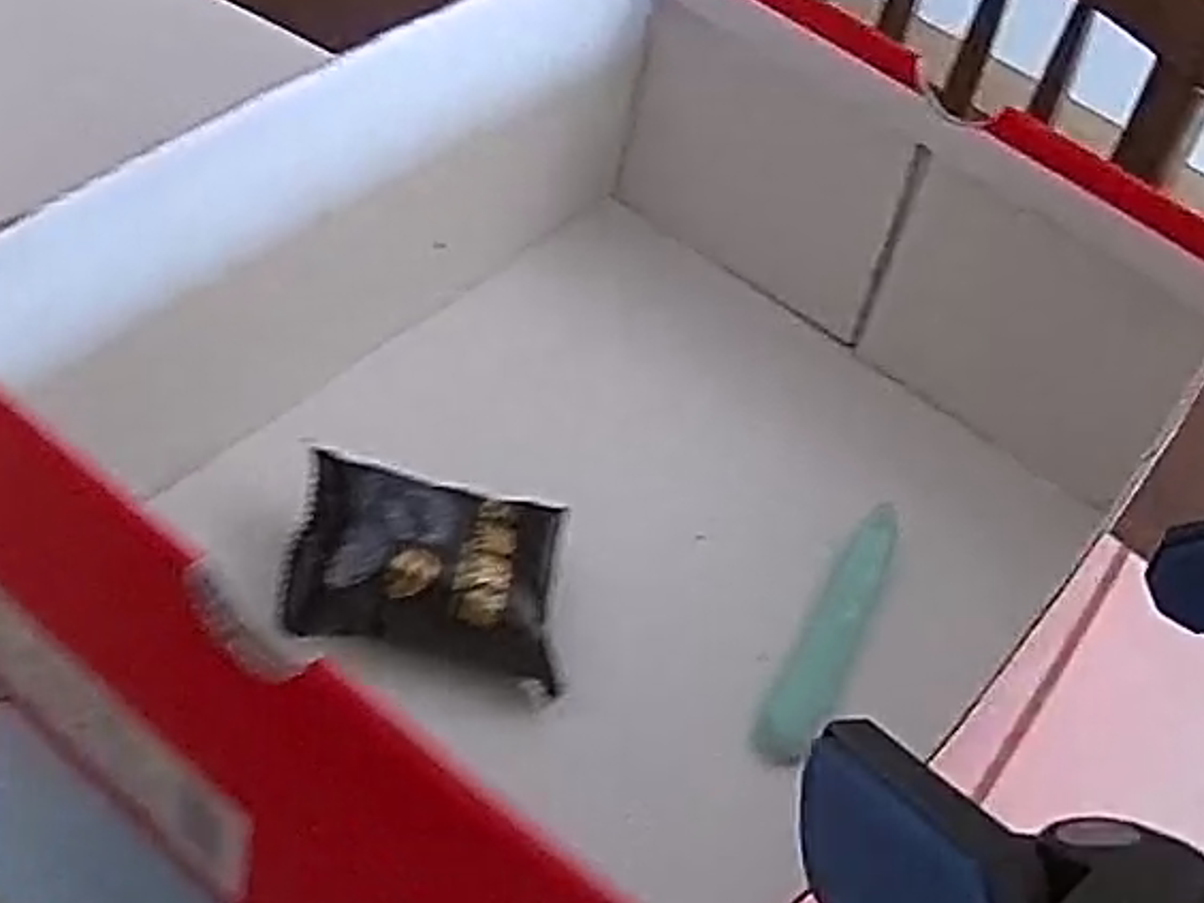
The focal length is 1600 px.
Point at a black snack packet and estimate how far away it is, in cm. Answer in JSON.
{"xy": [395, 558], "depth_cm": 38.4}
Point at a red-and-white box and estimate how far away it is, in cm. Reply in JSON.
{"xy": [632, 240], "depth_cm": 52.3}
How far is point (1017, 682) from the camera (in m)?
0.396
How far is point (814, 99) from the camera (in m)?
0.467
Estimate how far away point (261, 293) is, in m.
0.414
